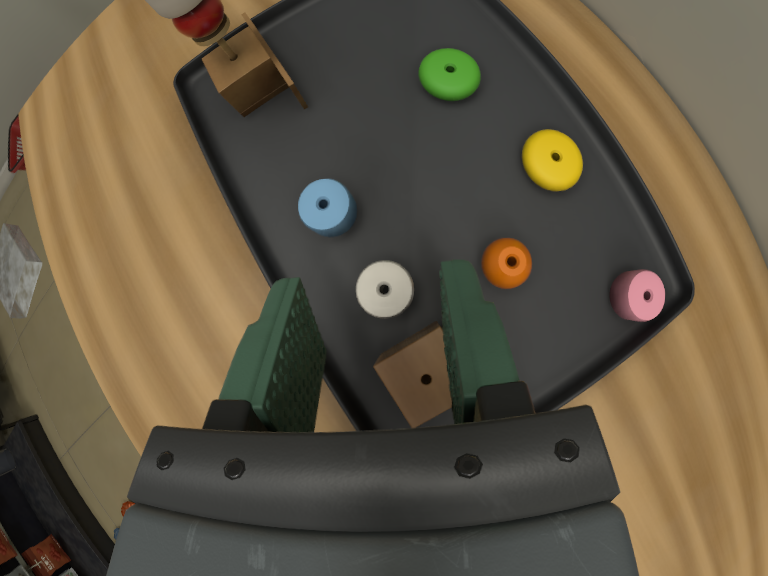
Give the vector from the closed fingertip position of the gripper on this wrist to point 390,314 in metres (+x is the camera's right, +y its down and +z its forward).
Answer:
(0.005, 0.005, 0.050)

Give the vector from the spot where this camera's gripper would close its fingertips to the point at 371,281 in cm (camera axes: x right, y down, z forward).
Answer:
(-0.4, -1.1, 5.0)

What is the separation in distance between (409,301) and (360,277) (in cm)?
2.7

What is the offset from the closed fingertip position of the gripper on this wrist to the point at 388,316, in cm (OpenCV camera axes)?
(0.5, 0.6, 5.0)

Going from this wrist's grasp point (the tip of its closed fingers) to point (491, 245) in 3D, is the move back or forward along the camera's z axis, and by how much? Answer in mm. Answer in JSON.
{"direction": "forward", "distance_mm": 51}

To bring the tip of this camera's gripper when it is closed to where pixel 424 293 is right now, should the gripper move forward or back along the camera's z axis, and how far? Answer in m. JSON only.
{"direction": "forward", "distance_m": 0.072}

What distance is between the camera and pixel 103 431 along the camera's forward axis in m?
1.109

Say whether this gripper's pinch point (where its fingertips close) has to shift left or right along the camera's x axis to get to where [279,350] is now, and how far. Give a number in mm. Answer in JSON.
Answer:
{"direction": "left", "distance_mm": 26}

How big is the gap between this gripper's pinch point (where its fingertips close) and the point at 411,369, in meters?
0.049

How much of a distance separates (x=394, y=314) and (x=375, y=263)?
0.027 metres

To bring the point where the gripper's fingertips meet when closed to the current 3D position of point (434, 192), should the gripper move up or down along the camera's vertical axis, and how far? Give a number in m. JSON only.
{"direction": "up", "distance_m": 0.062}

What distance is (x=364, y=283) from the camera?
0.182 m

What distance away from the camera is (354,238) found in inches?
8.14

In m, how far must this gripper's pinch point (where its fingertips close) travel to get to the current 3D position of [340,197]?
0.078

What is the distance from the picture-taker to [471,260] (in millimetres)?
201

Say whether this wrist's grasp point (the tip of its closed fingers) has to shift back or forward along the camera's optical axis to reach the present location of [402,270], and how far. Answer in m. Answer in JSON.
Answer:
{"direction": "forward", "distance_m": 0.050}

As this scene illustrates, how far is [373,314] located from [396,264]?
0.027 meters

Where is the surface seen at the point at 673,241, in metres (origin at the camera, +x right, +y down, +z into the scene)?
(0.174, -0.028, 0.175)

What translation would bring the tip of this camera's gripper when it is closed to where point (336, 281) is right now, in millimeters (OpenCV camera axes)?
(-24, -12, 76)

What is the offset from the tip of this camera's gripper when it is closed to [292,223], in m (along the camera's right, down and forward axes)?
(-0.051, -0.046, 0.079)
